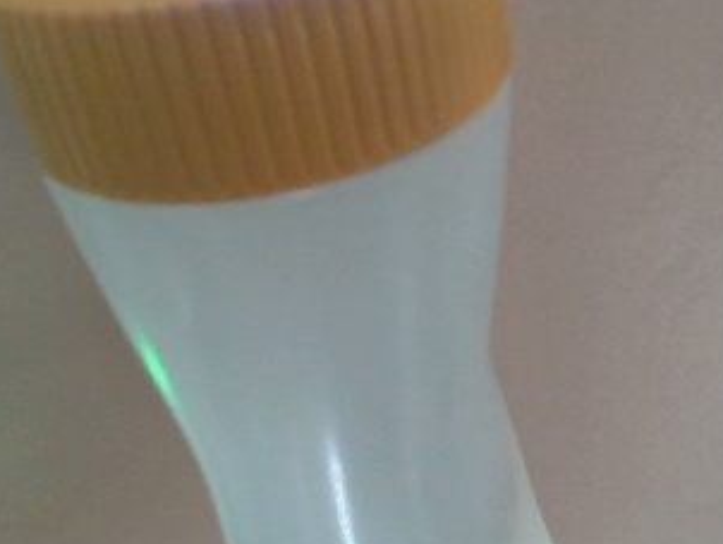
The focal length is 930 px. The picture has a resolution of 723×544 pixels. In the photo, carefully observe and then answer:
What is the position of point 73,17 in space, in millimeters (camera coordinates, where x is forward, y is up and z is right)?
(106, 28, -31)

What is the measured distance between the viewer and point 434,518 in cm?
13.6

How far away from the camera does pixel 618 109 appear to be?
268mm

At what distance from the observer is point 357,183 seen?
12.7cm

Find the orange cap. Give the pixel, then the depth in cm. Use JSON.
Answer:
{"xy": [250, 25], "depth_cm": 11.3}

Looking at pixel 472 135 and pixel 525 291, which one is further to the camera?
pixel 525 291

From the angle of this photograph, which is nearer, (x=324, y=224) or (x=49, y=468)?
(x=324, y=224)

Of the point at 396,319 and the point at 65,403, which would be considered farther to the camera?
the point at 65,403

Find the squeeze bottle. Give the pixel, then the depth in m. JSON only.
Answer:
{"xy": [331, 430], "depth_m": 0.125}

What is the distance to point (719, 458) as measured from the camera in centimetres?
34.8

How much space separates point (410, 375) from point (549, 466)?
248 millimetres

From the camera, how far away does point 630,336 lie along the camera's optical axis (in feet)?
1.045

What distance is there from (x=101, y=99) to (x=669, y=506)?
32.4 cm

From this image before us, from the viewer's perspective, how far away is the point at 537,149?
0.279 metres

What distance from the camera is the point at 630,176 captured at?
28.1 cm

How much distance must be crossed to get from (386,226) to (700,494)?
28.2 cm

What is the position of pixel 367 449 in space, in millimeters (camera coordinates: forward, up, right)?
(128, -24, 1)

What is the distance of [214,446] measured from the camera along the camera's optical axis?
5.20 inches

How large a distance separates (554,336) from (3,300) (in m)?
0.199
